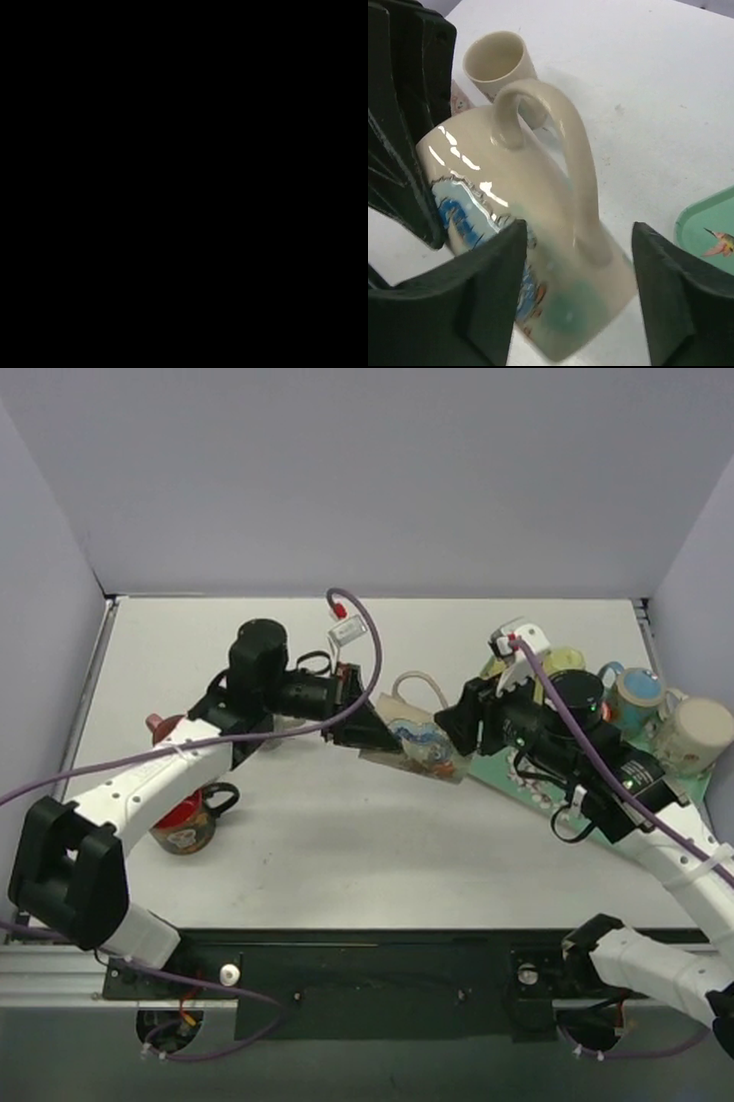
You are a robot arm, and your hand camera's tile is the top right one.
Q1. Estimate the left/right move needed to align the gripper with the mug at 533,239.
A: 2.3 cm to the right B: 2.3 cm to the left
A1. B

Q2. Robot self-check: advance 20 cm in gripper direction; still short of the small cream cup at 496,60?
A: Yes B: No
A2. A

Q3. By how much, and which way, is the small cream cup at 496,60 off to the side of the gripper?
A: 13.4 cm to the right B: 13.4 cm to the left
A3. B

